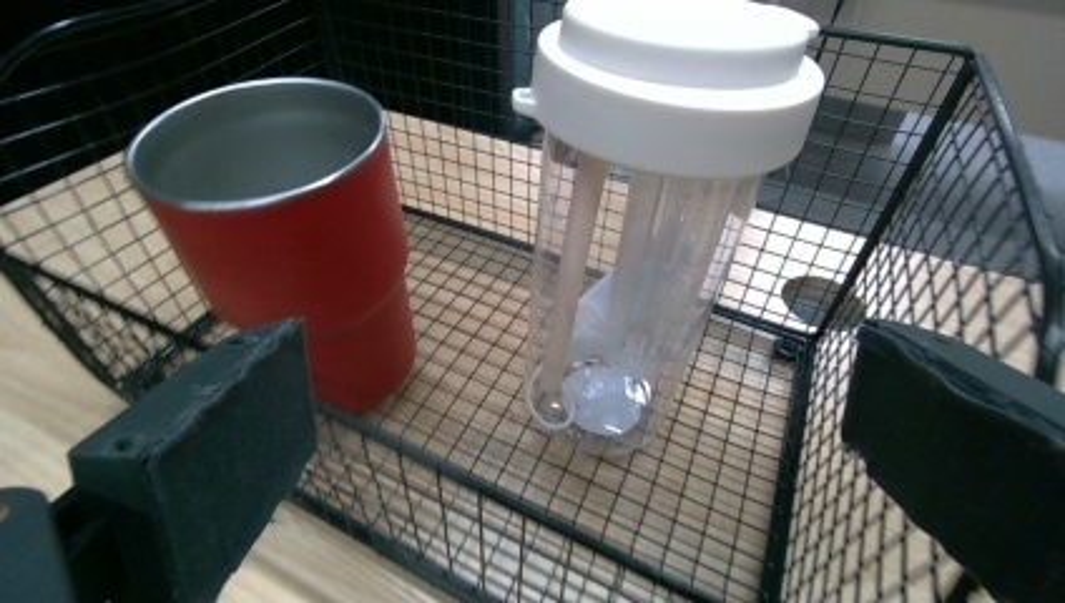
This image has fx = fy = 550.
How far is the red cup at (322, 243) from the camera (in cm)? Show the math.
Real span ≈ 7.4 cm
Edge pixels: (186, 268), (403, 229)
Apparent span = √((403 − 186)² + (268 − 229)²) = 220 px
Depth = focal length × real span / apparent span = 550 × 7.4 / 220 = 18.5 cm
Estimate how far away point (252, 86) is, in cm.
21.4
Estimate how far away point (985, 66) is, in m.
0.191
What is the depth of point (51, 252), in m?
0.360
